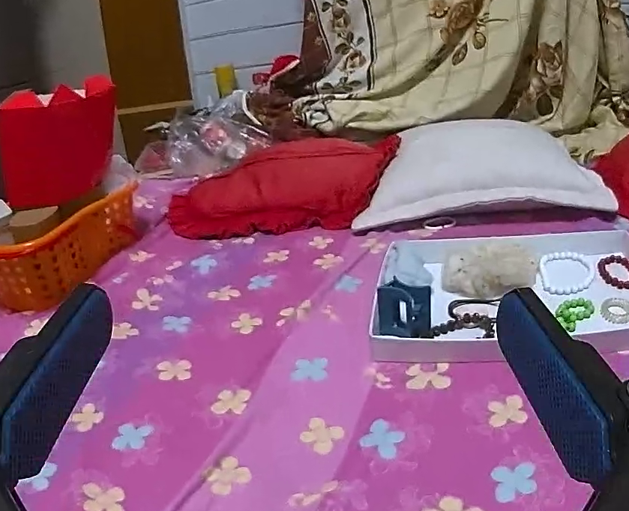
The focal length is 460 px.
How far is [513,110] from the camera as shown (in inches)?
43.18

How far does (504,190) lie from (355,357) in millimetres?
365

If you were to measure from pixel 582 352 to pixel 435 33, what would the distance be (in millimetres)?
1181

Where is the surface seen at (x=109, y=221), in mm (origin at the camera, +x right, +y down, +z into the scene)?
(-328, -45, 690)

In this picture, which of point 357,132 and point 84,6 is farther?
point 84,6

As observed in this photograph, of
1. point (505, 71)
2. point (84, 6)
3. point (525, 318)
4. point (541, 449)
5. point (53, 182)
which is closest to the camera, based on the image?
point (525, 318)

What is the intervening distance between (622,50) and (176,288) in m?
1.218

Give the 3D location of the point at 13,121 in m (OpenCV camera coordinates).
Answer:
(-0.412, -0.164, 0.515)

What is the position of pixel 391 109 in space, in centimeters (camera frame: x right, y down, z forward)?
(19.7, -36.4, 110.9)

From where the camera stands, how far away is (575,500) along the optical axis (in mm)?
267

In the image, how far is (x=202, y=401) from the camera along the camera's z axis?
1.412 ft

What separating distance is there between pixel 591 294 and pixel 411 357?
23.8cm

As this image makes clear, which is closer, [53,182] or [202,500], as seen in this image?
[202,500]

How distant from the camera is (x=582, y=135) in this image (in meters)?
1.061

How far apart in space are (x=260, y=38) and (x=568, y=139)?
978 millimetres

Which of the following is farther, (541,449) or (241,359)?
(241,359)

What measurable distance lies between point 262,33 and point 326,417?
4.157 feet

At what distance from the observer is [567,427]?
79mm

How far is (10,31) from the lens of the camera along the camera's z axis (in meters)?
1.160

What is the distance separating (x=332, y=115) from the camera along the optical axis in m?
1.106

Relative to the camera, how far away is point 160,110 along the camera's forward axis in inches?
59.04

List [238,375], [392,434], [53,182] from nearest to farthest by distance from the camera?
1. [392,434]
2. [238,375]
3. [53,182]

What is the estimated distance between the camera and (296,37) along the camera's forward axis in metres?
1.317
